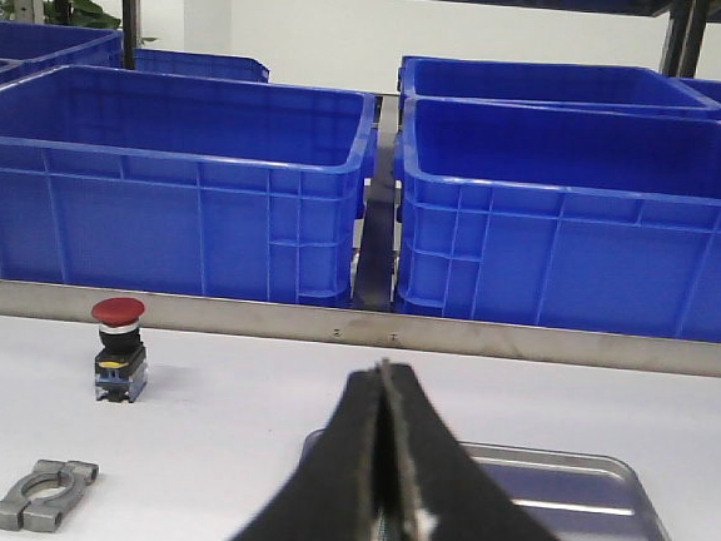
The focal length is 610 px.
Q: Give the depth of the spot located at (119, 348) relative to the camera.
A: 48.3 centimetres
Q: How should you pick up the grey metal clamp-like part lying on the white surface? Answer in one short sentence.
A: Close your fingers gently across its ring-shaped body and lift it straight up.
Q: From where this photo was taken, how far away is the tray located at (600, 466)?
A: 44.9 centimetres
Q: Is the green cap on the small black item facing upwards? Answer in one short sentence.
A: The cap on the small black item does face upwards, but it's red rather than green.
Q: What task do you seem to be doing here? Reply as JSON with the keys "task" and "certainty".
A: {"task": "possibly picking or sorting small parts on a white work surface near storage bins", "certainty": "low"}
